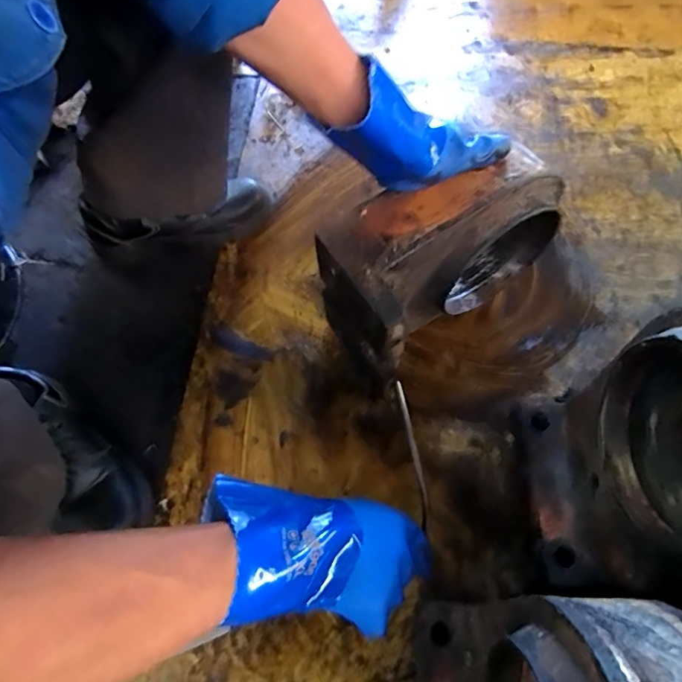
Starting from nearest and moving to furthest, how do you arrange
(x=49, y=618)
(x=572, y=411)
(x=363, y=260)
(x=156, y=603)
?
(x=49, y=618) → (x=156, y=603) → (x=363, y=260) → (x=572, y=411)

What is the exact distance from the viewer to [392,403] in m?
0.601

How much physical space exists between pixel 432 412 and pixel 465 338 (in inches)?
4.90

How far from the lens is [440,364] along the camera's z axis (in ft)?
2.062

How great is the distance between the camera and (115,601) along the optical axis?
22.7cm

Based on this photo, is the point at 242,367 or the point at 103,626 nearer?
the point at 103,626

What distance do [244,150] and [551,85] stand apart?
26.06 inches

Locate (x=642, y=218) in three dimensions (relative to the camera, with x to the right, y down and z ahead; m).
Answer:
(0.517, -0.210, 0.781)

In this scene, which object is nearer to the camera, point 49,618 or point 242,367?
point 49,618

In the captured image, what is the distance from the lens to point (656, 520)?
40.5 cm

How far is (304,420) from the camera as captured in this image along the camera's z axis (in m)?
0.592

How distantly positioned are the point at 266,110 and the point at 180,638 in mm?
882

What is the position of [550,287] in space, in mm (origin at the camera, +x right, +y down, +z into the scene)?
(323, -82, 700)

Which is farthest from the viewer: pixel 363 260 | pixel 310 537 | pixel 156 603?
pixel 363 260

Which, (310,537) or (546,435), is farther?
(546,435)

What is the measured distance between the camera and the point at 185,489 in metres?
0.550

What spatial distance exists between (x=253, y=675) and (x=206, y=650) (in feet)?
0.183

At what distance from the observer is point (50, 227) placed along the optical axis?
752 millimetres

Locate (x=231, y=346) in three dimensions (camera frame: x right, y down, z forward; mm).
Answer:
(-155, 8, 647)

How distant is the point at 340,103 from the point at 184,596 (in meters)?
0.397

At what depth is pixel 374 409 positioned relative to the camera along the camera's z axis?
599 mm

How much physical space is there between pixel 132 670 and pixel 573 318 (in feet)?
2.183

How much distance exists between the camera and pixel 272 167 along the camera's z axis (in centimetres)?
82.1
